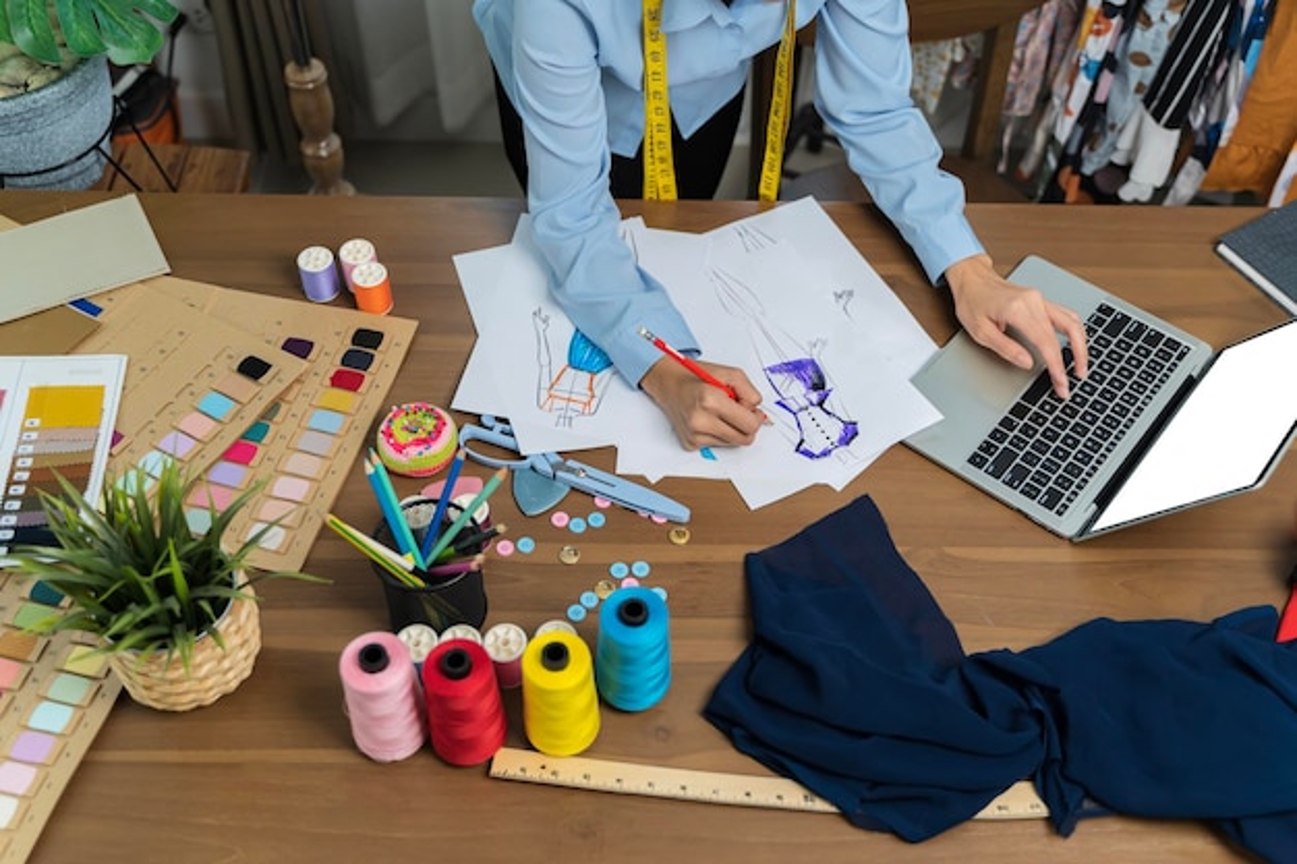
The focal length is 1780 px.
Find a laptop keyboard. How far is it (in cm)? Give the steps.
Pixel: (1082, 419)
Endpoints: (1007, 485), (1159, 330)
Size in pixels = sqrt((1159 - 1007)^2 + (485 - 330)^2) = 217 px
True size: about 14.2 cm
Distance = focal length * true size / size in pixels = 1780 * 14.2 / 217 = 116.5 cm
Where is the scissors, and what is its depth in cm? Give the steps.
Pixel: (568, 471)
Endpoints: (460, 429), (688, 516)
Size in pixels = sqrt((688 - 460)^2 + (516 - 429)^2) = 244 px
True size: about 15.4 cm
Distance = focal length * true size / size in pixels = 1780 * 15.4 / 244 = 112.3 cm
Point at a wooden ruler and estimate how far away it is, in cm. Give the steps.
Pixel: (707, 786)
Endpoints: (492, 765), (1047, 811)
Size in pixels = sqrt((1047 - 492)^2 + (811 - 765)^2) = 557 px
True size: about 31.3 cm
Distance = focal length * true size / size in pixels = 1780 * 31.3 / 557 = 100.0 cm
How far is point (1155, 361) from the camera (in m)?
1.200
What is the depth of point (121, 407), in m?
1.153
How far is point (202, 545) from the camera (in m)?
0.982
